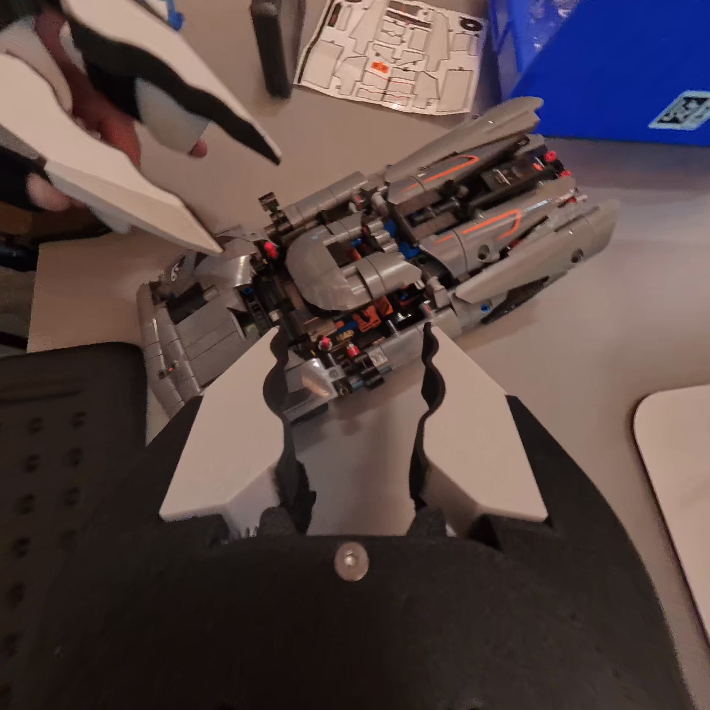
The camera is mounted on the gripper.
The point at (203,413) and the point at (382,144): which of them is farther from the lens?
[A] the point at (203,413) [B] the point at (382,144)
B
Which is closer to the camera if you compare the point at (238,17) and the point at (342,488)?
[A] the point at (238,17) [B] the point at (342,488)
B
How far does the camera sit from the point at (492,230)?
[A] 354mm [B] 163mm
B
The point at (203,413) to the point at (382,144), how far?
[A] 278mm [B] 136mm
A
